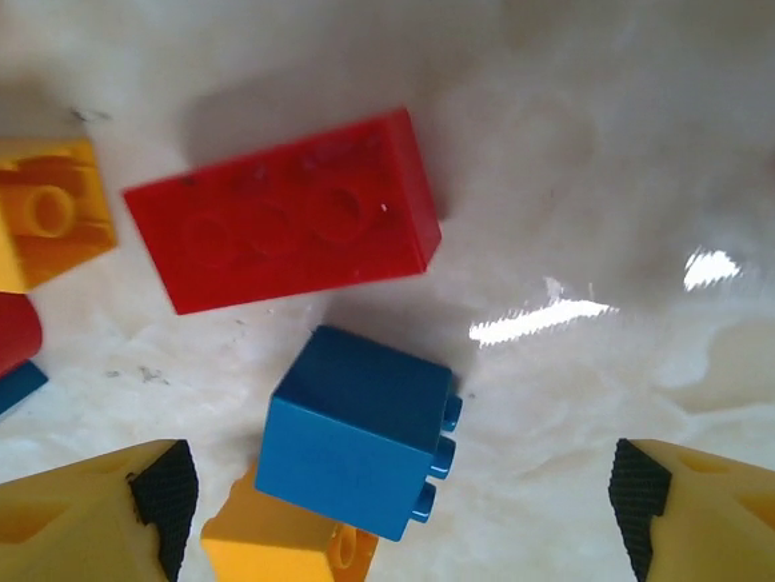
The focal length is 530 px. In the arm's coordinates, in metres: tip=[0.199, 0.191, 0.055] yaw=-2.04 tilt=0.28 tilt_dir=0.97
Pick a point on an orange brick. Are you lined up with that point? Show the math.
Orange brick: pixel (275, 553)
Where the gripper would land: (454, 332)
Gap right in the image ≈ -0.040 m
Gap up in the image ≈ -0.056 m
Image right, in the arm's axes = (cos(yaw), sin(yaw)) = (cos(-2.04), sin(-2.04)) = (-0.452, -0.892)
Image up, in the arm's axes = (-sin(yaw), cos(yaw)) = (0.892, -0.452)
Move = gap right · image right + gap up · image up = -0.040 · (-0.452, -0.892) + (-0.056) · (0.892, -0.452) = (-0.032, 0.061) m
New position = tip + move = (0.199, 0.191) + (-0.032, 0.061) = (0.167, 0.252) m
Distance to move = √((-0.032)² + 0.061²) = 0.069 m
Lined up (within 0.02 m)? 0.069 ≥ 0.02, so no
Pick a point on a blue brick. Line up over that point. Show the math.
Blue brick: pixel (355, 429)
Where the gripper would land: (454, 332)
Gap right in the image ≈ -0.016 m
Gap up in the image ≈ -0.008 m
Image right, in the arm's axes = (cos(yaw), sin(yaw)) = (cos(-2.04), sin(-2.04)) = (-0.452, -0.892)
Image up, in the arm's axes = (-sin(yaw), cos(yaw)) = (0.892, -0.452)
Move = gap right · image right + gap up · image up = -0.016 · (-0.452, -0.892) + (-0.008) · (0.892, -0.452) = (0.000, 0.018) m
New position = tip + move = (0.199, 0.191) + (0.000, 0.018) = (0.199, 0.209) m
Distance to move = √(0.000² + 0.018²) = 0.018 m
Lined up before the move (within 0.02 m)? 0.018 < 0.02, so yes
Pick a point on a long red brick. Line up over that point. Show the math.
Long red brick: pixel (284, 208)
Where the gripper would land: (454, 332)
Gap right in the image ≈ -0.033 m
Gap up in the image ≈ 0.037 m
Image right, in the arm's axes = (cos(yaw), sin(yaw)) = (cos(-2.04), sin(-2.04)) = (-0.452, -0.892)
Image up, in the arm's axes = (-sin(yaw), cos(yaw)) = (0.892, -0.452)
Move = gap right · image right + gap up · image up = -0.033 · (-0.452, -0.892) + 0.037 · (0.892, -0.452) = (0.048, 0.013) m
New position = tip + move = (0.199, 0.191) + (0.048, 0.013) = (0.247, 0.204) m
Distance to move = √(0.048² + 0.013²) = 0.050 m
Lined up before the move (within 0.02 m)? 0.050 ≥ 0.02, so no
